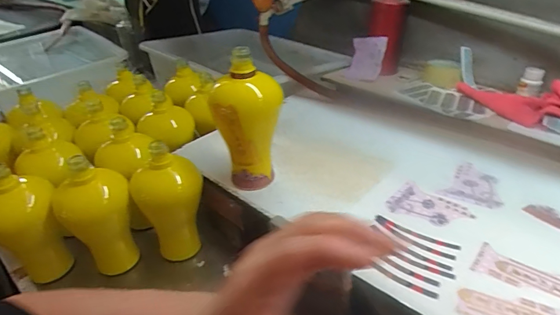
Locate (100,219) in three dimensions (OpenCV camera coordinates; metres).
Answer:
(-0.262, 0.090, 0.572)

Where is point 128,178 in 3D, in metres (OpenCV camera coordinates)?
(-0.234, 0.033, 0.606)

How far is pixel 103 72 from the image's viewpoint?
856 mm

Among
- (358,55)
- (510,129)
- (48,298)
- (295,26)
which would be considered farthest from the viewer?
(295,26)

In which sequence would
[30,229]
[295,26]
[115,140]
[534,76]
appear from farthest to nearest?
1. [295,26]
2. [534,76]
3. [115,140]
4. [30,229]

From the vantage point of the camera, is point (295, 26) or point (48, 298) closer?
point (48, 298)

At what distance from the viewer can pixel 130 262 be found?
0.624m

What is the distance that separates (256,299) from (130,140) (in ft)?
1.634

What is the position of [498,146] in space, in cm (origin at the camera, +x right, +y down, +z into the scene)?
(37.9, -1.9, 67.9)

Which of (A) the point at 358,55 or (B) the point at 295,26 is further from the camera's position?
(B) the point at 295,26

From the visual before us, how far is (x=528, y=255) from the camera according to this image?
1.557ft

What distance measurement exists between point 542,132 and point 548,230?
0.254 m

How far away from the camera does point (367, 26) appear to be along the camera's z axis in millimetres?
945

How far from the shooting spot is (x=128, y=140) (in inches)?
25.28

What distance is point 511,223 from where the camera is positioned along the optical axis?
527 millimetres

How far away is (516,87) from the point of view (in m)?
0.847

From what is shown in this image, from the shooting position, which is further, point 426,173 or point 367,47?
point 367,47

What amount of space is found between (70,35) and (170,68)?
15.69 inches

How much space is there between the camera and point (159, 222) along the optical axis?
2.028ft

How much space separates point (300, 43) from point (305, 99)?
0.309 meters

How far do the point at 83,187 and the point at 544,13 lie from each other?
903 mm

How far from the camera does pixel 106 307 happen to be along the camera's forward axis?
328 millimetres

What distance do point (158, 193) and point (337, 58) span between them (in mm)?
665
